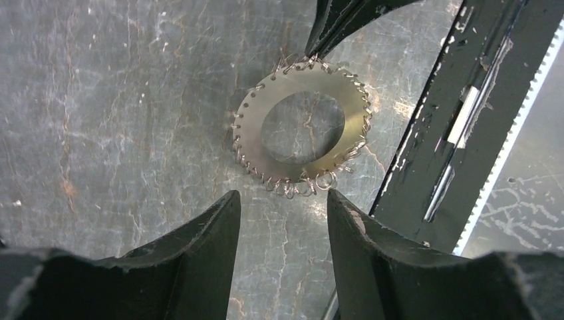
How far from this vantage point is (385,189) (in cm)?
34.2

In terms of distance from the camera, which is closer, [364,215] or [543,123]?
[364,215]

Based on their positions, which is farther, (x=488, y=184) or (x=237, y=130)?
(x=488, y=184)

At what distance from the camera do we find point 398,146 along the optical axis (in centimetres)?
33.8

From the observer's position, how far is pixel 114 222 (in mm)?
326

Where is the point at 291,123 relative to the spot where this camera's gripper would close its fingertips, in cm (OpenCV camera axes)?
(0.8, -6.1, 17.8)

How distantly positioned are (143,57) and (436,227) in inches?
15.36

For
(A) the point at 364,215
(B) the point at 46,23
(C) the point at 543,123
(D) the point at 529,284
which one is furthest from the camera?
(C) the point at 543,123

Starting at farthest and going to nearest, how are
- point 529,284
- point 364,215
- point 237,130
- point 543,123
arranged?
point 543,123 > point 237,130 > point 364,215 > point 529,284

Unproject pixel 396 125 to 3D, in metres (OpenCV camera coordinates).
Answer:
(0.129, -0.041, 0.335)

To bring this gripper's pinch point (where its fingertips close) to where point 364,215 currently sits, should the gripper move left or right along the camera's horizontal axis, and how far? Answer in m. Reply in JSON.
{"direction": "right", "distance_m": 0.032}

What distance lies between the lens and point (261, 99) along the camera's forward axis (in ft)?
0.838

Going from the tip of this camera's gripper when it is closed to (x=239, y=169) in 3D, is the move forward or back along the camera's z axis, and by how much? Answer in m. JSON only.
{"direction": "forward", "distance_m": 0.179}

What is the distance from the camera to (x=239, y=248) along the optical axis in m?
0.339

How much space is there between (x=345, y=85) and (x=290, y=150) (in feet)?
0.332

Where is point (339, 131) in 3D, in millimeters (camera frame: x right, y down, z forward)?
(61, -34, 332)

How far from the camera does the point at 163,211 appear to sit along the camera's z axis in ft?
1.076

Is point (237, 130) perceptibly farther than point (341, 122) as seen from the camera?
No

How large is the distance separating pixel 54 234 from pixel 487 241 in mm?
516

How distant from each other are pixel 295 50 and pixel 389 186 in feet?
0.627

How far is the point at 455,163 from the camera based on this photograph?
342 millimetres

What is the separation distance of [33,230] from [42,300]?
0.390 metres

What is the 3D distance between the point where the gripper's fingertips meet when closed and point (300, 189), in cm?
18.8

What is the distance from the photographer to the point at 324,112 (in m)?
0.328

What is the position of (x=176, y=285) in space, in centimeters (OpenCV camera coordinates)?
(-2.4, 2.7, 6.3)

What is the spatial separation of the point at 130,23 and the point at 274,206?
9.97 inches

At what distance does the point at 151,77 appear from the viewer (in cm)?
31.1
